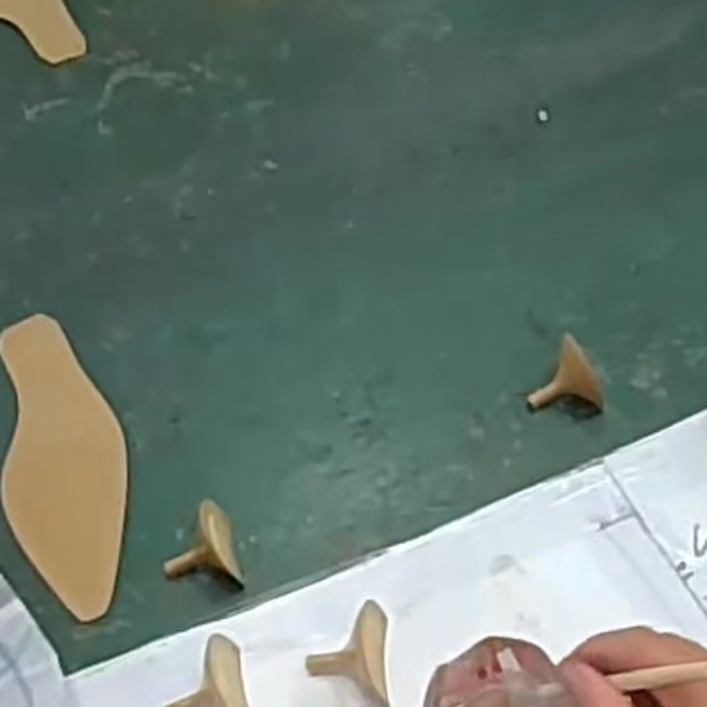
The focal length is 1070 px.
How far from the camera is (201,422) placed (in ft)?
2.43

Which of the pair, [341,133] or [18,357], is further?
[341,133]

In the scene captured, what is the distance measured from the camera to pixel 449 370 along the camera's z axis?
2.458ft

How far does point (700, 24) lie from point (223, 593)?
666 mm

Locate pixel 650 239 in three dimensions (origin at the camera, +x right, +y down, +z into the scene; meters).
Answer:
(0.227, -0.087, 0.814)

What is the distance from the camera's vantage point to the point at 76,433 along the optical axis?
738 mm

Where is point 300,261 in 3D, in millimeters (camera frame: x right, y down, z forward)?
(-40, -71, 818)

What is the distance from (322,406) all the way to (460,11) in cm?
45.1

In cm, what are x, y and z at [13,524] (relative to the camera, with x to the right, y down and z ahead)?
(-21.6, 10.9, 69.5)

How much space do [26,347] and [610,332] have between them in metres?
0.42

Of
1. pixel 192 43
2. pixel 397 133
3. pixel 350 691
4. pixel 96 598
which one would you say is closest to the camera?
pixel 350 691

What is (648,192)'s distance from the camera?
84.1 centimetres

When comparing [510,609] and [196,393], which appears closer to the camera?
[510,609]

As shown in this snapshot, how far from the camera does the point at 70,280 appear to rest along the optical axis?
0.82 meters

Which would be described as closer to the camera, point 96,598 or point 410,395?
point 96,598

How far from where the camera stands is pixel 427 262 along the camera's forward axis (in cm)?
80.4

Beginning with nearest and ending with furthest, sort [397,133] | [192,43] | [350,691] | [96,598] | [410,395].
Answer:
[350,691] → [96,598] → [410,395] → [397,133] → [192,43]

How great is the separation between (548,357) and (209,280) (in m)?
0.26

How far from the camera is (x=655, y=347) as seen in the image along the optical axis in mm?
750

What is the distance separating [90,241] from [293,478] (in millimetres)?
271

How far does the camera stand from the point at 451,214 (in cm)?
83.0

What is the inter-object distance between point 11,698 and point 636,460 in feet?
1.22

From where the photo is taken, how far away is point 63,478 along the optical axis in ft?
2.35
